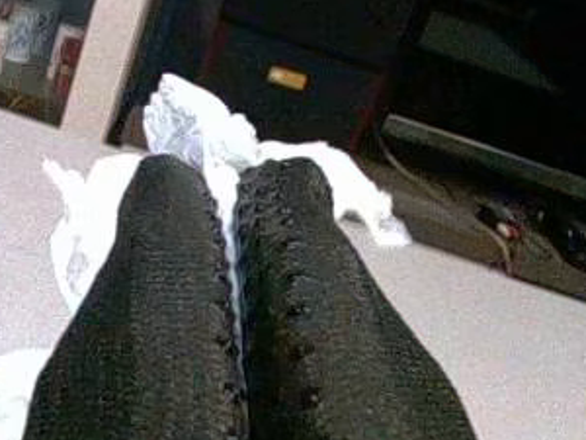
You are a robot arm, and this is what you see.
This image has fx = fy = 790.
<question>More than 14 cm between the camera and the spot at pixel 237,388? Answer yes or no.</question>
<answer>No</answer>
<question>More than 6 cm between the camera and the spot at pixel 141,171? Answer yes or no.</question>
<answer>Yes</answer>
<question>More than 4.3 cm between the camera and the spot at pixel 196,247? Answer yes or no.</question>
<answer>Yes</answer>
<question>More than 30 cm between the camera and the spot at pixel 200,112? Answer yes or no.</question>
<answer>No</answer>
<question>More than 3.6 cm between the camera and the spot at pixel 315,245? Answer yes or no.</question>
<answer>Yes</answer>
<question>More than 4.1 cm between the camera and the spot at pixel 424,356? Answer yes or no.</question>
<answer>Yes</answer>
